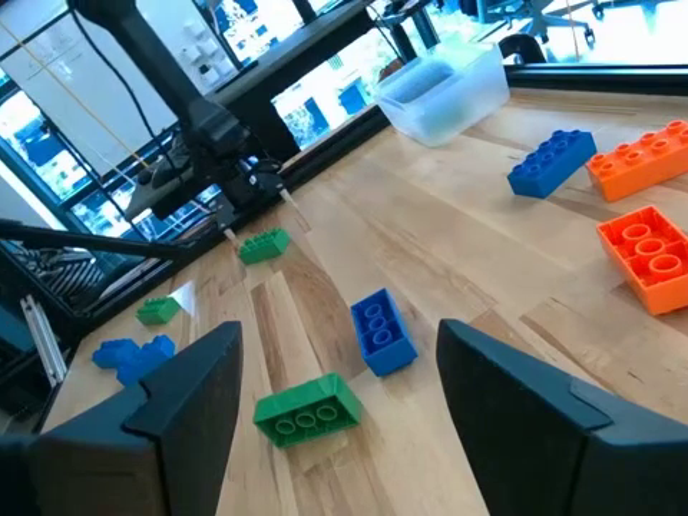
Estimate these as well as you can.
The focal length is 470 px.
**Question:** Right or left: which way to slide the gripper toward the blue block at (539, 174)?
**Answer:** Right.

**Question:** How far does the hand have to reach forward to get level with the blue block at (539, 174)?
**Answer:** 27.7 cm.

